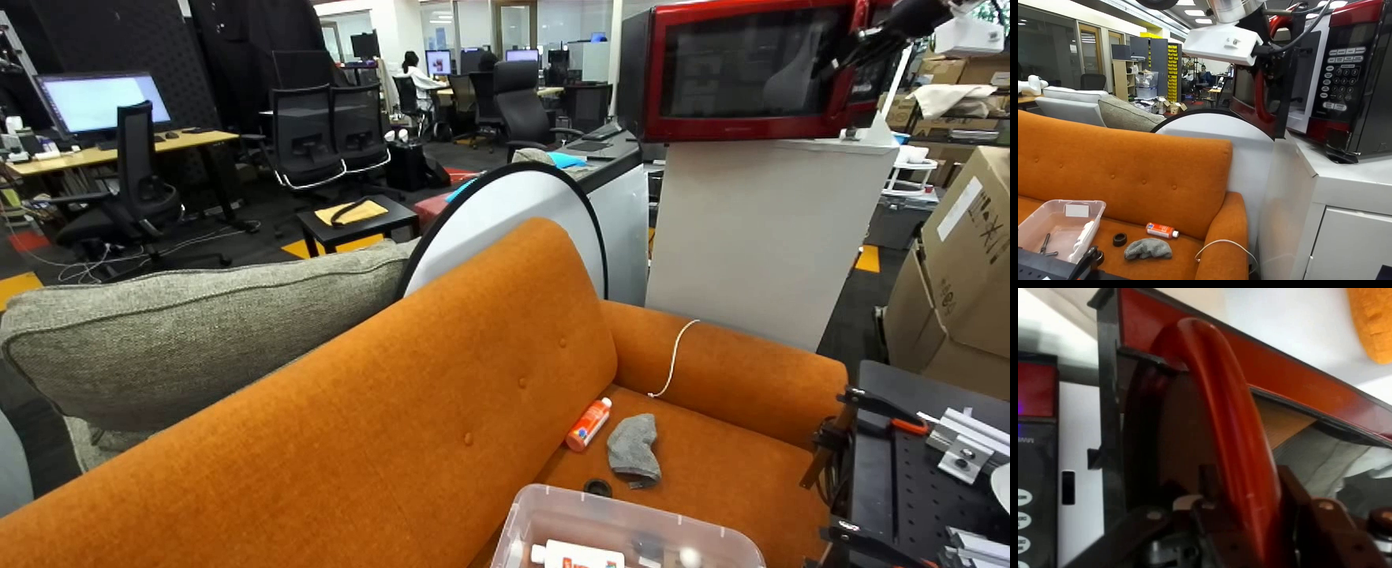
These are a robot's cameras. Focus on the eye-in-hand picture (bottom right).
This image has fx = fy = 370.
Q1. Please tell me the depth of the curved red handle near (1228, 428) as seen from the camera. (Unit: millimeters) A rough figure will do. Leave out the unit.
A1. 150

Q2. What's the camera depth reading for the spot at (1239, 302), in millimeters? A rough figure will do. Leave out the unit.
A2. 945

Q3. Depth reading at the spot at (1346, 296), in millimeters? A rough figure will do. Leave out the unit.
A3. 806

Q4. Estimate, in the real 3D scene, the distance from the spot at (1239, 302) to the curved red handle near (1228, 428). (Unit: millimeters) A rough figure will do. Leave out the unit.
A4. 857

Q5. Distance of the spot at (1230, 363) from the lens, in millimeters? A rough figure will do. Leave out the unit.
A5. 169

Q6. Is the spot at (1092, 330) farther from the camera than the spot at (1197, 553)? Answer yes or no.
A6. yes

Q7. How much distance separates the camera from the spot at (1115, 408), in millimeters? A rough figure will do. Leave out the unit.
A7. 181

